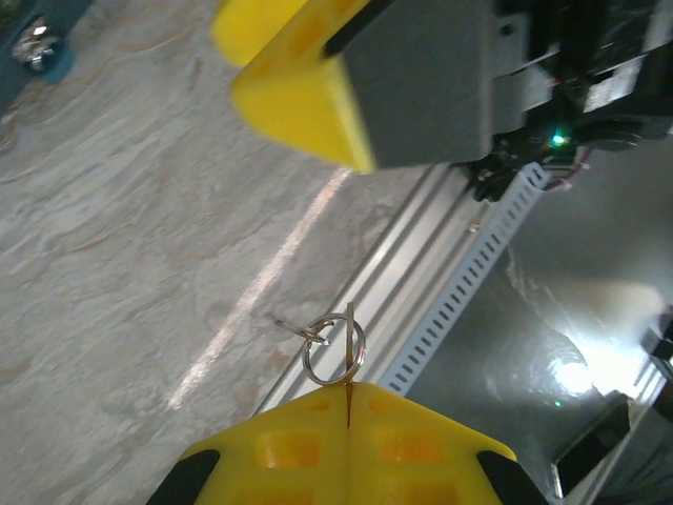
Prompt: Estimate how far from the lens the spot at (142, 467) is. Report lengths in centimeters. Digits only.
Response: 31.9

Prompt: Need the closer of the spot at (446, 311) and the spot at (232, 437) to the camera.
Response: spot at (232, 437)

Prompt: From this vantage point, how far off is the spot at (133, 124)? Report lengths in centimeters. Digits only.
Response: 27.3

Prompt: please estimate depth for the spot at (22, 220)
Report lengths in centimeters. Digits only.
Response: 25.7

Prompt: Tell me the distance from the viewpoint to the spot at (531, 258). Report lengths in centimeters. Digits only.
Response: 46.8

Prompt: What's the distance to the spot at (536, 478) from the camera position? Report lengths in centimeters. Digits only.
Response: 55.6

